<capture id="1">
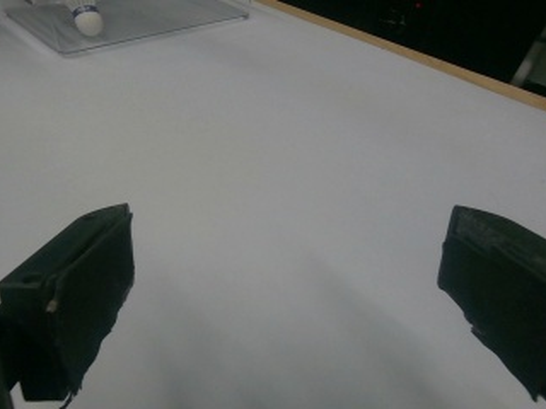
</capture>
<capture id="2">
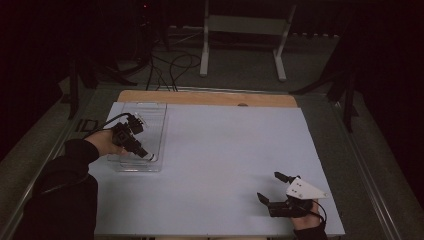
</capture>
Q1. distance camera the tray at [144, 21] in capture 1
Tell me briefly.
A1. From the lens, the tray at [144, 21] in capture 1 is about 16.9 inches away.

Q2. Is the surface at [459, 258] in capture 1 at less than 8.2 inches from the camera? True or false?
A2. true

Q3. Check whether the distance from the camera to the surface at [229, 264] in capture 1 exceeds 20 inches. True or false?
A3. false

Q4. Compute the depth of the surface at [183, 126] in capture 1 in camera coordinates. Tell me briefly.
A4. From the lens, the surface at [183, 126] in capture 1 is about 10.9 inches away.

